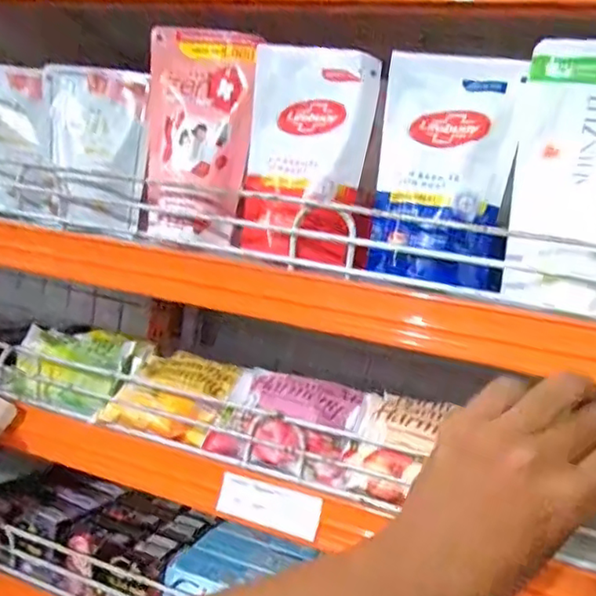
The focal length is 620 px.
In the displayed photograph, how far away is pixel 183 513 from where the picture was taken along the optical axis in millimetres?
562

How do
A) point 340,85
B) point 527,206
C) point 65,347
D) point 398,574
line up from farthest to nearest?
point 65,347 → point 340,85 → point 527,206 → point 398,574

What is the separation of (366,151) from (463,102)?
6.9cm

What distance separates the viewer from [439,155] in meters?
0.396

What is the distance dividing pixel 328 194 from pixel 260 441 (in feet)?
0.596

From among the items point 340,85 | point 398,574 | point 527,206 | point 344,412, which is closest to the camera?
point 398,574

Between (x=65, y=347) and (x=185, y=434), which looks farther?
(x=65, y=347)

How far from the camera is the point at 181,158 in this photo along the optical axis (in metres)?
0.451

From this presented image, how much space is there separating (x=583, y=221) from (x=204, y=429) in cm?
29.4

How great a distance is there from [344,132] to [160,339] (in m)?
0.523

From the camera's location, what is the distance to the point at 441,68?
1.311 feet

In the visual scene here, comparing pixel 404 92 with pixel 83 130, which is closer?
pixel 404 92

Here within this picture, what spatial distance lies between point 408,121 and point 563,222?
11.6 centimetres

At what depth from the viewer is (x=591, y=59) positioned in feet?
1.171

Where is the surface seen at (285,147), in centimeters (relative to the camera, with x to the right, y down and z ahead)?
(-0.9, -10.5, 43.6)

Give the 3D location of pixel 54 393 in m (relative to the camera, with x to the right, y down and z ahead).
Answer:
(-0.204, 0.080, 0.521)

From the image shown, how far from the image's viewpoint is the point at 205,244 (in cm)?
43.8

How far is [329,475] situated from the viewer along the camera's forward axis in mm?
429

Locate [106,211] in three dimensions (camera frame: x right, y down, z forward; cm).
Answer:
(-15.2, -6.9, 49.4)

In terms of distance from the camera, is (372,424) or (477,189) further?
(372,424)

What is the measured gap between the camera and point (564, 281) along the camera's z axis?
0.372 m

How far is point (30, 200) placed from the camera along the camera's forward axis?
50.2 cm

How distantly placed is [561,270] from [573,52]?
0.415 feet
